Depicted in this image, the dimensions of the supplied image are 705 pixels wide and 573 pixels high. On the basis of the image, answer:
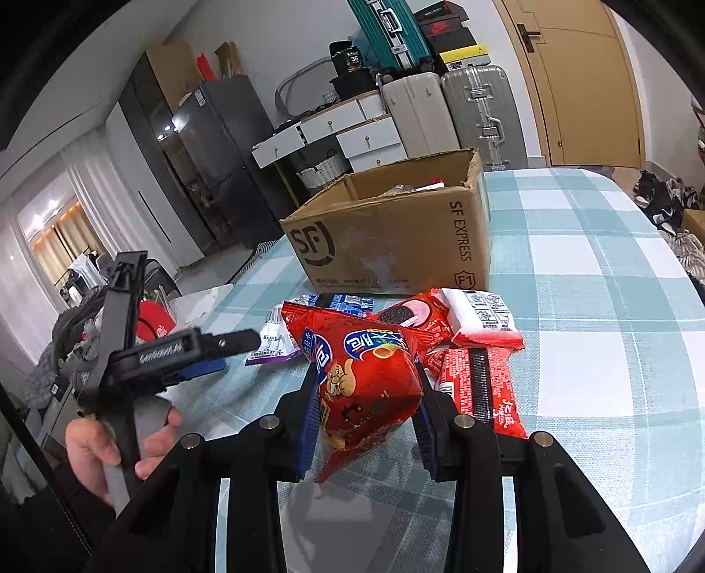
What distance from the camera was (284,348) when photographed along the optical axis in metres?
0.26

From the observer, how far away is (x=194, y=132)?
62.57 inches

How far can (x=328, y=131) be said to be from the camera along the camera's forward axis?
4.702ft

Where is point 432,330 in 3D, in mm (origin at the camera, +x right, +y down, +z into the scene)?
(53, 20, 212)

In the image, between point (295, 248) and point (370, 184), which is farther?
point (370, 184)

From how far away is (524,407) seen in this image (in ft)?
0.50

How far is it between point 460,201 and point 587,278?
161 mm

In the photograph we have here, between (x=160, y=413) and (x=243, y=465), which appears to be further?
(x=160, y=413)

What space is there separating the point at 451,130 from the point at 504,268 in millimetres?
1394

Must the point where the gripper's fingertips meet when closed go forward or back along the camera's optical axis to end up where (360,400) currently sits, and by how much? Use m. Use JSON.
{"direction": "back", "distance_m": 0.034}

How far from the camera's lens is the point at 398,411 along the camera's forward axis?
95mm

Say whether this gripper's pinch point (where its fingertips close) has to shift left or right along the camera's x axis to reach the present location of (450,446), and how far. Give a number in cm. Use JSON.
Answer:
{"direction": "right", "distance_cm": 2.4}

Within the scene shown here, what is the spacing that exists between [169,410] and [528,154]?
2275 millimetres

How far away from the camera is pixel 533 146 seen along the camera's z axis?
1.45 meters

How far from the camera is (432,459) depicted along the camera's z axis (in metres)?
0.07

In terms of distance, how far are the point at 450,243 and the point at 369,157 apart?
1566 millimetres

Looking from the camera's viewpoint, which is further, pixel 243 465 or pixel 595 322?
pixel 595 322

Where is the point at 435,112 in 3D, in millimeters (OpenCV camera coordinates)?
(390, -1065, 1181)

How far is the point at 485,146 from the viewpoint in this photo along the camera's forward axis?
122.3 centimetres

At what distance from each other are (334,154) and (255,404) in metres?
1.80

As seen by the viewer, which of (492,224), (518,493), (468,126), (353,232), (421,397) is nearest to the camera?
(518,493)

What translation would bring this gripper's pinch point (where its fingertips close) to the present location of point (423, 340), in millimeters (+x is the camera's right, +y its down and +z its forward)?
(43, -10, 72)

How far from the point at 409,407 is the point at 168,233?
12.163 ft

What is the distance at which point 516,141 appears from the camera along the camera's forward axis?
113.1 cm

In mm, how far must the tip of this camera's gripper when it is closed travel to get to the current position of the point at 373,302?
174

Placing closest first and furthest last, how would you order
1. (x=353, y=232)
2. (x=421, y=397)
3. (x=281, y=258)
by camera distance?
(x=421, y=397) → (x=353, y=232) → (x=281, y=258)

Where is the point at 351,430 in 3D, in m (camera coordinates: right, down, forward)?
(-0.005, 0.051, 0.102)
